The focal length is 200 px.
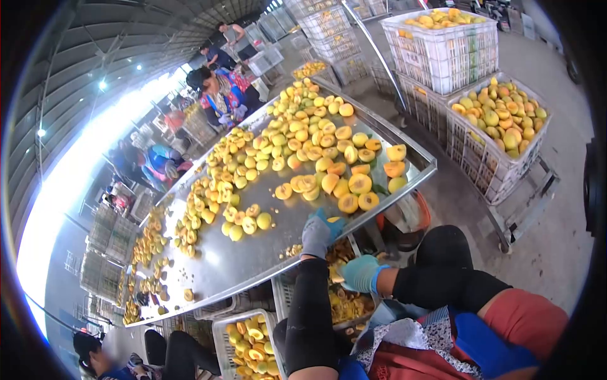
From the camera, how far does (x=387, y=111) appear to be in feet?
3.974

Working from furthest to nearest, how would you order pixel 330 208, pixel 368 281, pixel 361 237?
pixel 361 237 > pixel 330 208 > pixel 368 281

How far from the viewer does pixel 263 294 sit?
948 mm

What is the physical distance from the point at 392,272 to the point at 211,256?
0.704 meters

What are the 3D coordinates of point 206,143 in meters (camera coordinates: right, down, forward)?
(-1.658, -0.747, 3.014)

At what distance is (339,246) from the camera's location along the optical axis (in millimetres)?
823

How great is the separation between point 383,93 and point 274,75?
2.347 meters

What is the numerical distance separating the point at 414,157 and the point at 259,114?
3.554 feet

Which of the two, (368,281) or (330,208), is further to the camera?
(330,208)

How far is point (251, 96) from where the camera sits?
1450 mm

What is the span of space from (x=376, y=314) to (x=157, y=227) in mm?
1556

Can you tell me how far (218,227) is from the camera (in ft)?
2.689

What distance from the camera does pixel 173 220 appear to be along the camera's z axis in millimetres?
1192

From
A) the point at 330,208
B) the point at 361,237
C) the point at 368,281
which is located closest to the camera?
the point at 368,281

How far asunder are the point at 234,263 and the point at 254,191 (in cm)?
33.1

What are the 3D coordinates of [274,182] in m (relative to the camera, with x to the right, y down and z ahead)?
(-0.121, -0.017, 0.820)

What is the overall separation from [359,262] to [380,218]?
360 mm

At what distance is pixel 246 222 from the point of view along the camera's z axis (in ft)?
2.188

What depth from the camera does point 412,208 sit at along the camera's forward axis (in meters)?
0.666

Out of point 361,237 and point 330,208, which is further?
point 361,237

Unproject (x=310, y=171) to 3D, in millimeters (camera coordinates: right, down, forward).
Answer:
(30, -63, 783)

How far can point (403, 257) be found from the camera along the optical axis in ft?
2.385
